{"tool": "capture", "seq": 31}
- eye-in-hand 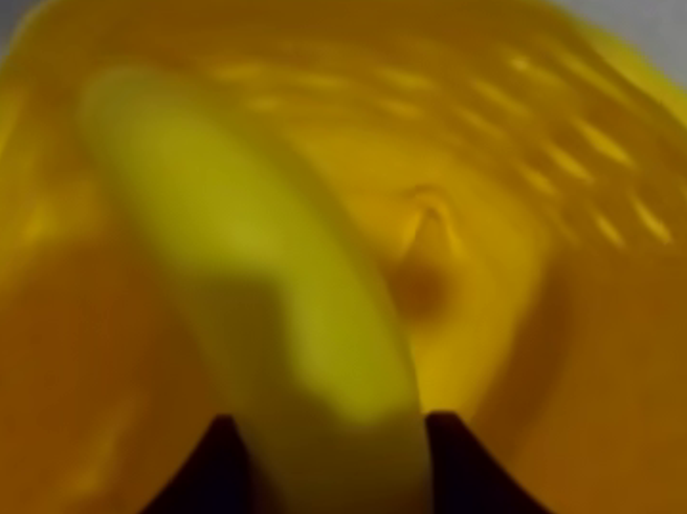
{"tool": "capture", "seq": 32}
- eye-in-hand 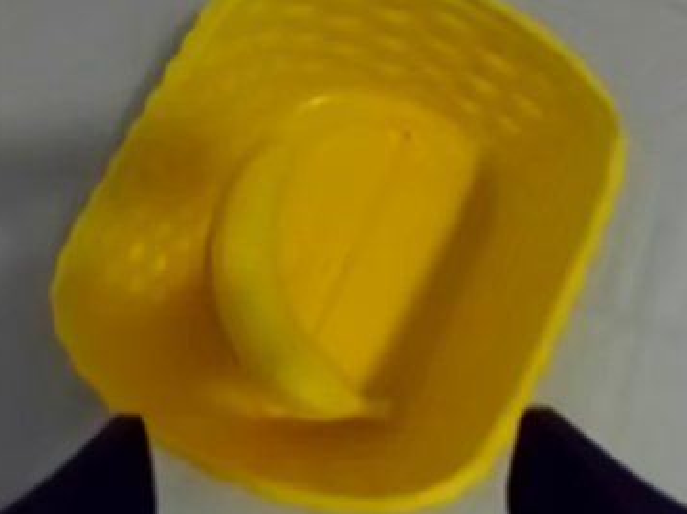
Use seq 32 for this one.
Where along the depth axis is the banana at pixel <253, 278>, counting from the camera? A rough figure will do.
15 inches

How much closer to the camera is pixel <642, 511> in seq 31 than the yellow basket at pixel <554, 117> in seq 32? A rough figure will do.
7 inches

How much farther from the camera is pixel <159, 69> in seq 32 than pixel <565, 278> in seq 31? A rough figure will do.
8 inches

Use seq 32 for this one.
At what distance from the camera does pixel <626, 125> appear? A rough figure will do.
16 inches

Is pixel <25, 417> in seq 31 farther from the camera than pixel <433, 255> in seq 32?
Nope

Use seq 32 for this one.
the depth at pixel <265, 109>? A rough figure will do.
15 inches

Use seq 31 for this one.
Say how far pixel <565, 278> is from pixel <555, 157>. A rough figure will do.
2 inches

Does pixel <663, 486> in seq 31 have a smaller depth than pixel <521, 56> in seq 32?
Yep

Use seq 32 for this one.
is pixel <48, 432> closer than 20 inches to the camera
Yep

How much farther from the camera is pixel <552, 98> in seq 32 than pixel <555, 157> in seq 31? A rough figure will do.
6 inches

